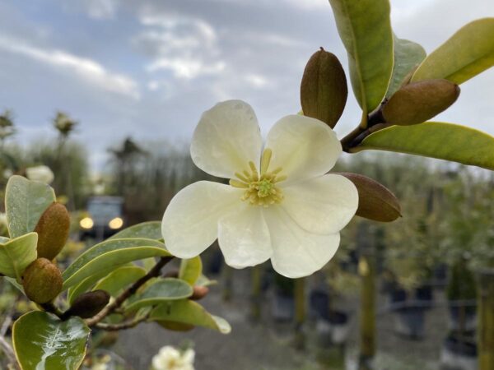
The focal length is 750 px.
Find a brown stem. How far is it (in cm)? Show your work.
Pixel: (128, 292)
Endpoints: (88, 326), (172, 256)
Size in pixels = sqrt((172 - 88)^2 + (326 - 256)^2) = 109 px
Actual size: about 4.1 cm
Depth = focal length * actual size / size in pixels = 750 * 4.1 / 109 = 28.2 cm
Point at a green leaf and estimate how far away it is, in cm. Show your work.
Pixel: (110, 257)
Endpoints: (62, 275), (161, 242)
Size in pixels = sqrt((161 - 62)^2 + (275 - 242)^2) = 104 px
Actual size: about 3.5 cm
Depth = focal length * actual size / size in pixels = 750 * 3.5 / 104 = 25.2 cm
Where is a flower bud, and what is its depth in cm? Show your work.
Pixel: (323, 88)
Endpoints: (321, 48), (325, 122)
Size in pixels = sqrt((325 - 321)^2 + (122 - 48)^2) = 74 px
Actual size: about 2.4 cm
Depth = focal length * actual size / size in pixels = 750 * 2.4 / 74 = 24.3 cm
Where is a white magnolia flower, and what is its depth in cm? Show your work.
Pixel: (263, 192)
Endpoints: (182, 189), (356, 199)
Size in pixels = sqrt((356 - 182)^2 + (199 - 189)^2) = 174 px
Actual size: about 5.6 cm
Depth = focal length * actual size / size in pixels = 750 * 5.6 / 174 = 24.1 cm
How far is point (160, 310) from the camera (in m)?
0.30
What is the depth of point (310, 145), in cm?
23.3
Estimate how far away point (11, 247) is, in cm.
22.9
